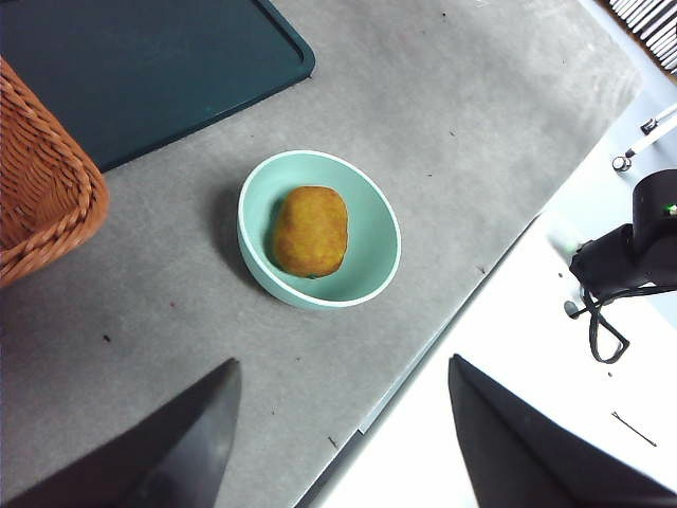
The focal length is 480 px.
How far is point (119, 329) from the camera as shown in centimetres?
29.7

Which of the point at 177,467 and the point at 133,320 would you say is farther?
the point at 133,320

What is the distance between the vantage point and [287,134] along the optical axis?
423 millimetres

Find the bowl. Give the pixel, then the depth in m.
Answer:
(372, 227), 0.376 m

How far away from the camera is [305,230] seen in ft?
1.100

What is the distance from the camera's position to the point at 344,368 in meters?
0.352

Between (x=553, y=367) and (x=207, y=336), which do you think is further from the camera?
(x=553, y=367)

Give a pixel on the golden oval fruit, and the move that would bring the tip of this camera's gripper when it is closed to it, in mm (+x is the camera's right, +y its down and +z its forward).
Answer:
(309, 229), offset (-27, -48, 213)

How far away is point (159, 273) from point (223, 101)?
16.2cm

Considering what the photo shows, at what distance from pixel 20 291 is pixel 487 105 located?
505mm

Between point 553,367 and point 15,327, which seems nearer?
point 15,327

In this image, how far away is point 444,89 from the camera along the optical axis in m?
0.553

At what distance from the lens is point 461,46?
0.607 meters

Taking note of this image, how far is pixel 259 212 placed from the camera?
1.188 feet

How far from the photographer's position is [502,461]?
88 mm

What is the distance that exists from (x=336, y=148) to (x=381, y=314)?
0.529ft

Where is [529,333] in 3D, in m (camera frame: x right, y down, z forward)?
(0.169, 0.073, 0.445)

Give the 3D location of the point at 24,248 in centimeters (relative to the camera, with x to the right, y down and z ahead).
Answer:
(-15.6, -0.3, 23.4)

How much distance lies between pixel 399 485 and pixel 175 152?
0.955 feet
